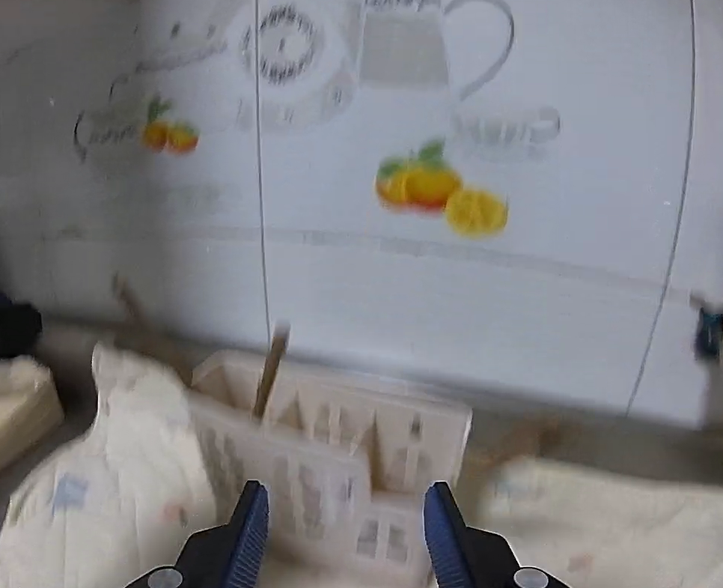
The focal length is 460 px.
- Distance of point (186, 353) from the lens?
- It's roughly 426 mm from the lens.
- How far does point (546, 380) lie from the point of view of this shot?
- About 355 mm from the camera.
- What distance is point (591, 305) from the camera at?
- 323 mm.
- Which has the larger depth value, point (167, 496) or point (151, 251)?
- Point (151, 251) lies farther out.
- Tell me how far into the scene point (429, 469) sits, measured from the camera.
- The camera is 302 mm from point (429, 469).
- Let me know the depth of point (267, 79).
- Estimated at 340 mm.
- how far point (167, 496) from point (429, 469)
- Just about 249 mm.
